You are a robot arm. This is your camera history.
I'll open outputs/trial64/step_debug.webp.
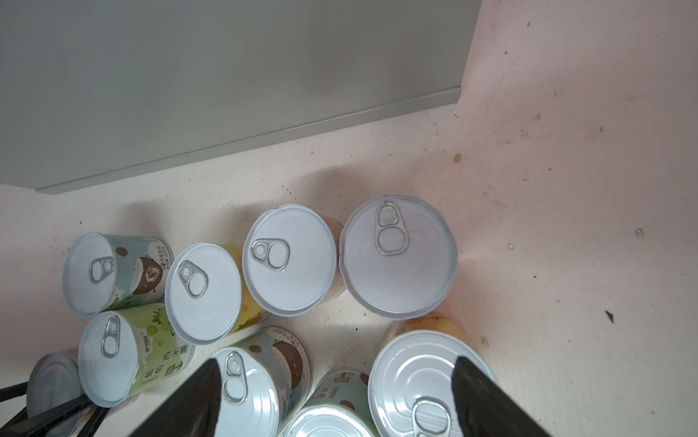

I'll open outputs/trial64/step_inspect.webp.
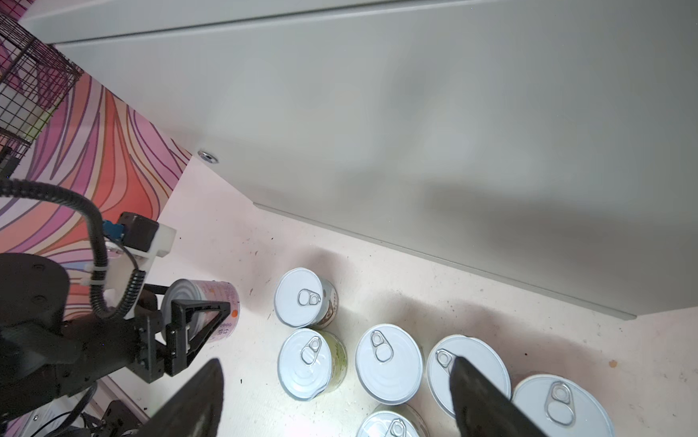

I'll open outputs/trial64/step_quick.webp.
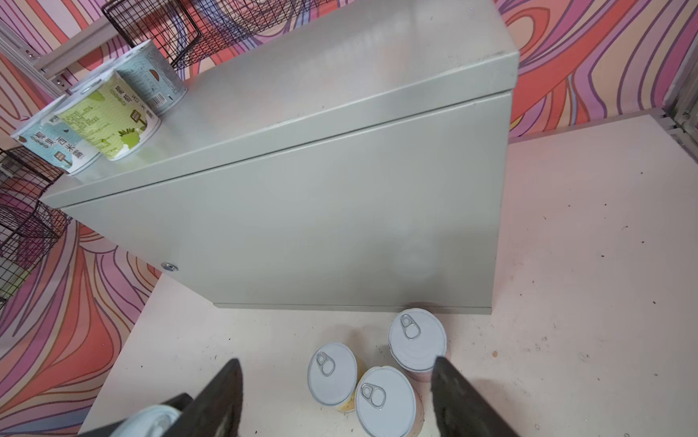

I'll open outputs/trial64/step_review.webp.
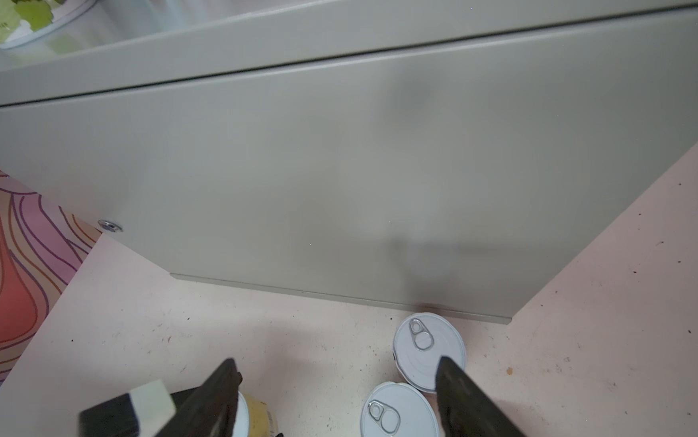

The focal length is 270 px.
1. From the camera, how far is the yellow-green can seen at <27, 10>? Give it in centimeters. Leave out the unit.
16.1
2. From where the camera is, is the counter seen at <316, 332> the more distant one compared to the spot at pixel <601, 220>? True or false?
True
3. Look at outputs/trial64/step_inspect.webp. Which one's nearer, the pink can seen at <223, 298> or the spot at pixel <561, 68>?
spot at pixel <561, 68>
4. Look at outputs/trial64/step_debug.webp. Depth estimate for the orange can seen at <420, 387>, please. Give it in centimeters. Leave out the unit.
16.3
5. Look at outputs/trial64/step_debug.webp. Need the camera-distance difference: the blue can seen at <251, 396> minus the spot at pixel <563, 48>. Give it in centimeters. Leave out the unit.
-3.5
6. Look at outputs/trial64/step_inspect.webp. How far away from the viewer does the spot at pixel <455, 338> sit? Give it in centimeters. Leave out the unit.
28.9
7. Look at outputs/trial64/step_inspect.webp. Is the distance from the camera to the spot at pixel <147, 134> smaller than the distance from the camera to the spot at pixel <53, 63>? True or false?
False
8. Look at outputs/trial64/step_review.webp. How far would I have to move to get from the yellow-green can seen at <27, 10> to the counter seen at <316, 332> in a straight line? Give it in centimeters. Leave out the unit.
39.1
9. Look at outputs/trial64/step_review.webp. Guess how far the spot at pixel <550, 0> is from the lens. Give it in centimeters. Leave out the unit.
9.1
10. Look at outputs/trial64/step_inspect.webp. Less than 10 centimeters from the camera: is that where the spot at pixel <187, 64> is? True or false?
False
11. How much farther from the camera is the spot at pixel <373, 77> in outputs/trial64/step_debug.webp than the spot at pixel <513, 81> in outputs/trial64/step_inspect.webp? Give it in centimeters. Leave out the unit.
8.3
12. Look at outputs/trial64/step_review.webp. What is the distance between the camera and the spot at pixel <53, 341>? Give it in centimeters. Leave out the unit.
44.9
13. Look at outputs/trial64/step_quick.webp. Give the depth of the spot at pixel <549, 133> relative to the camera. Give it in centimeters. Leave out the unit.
56.4
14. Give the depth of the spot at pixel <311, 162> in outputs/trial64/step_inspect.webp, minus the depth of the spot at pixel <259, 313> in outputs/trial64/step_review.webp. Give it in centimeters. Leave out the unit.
-16.2
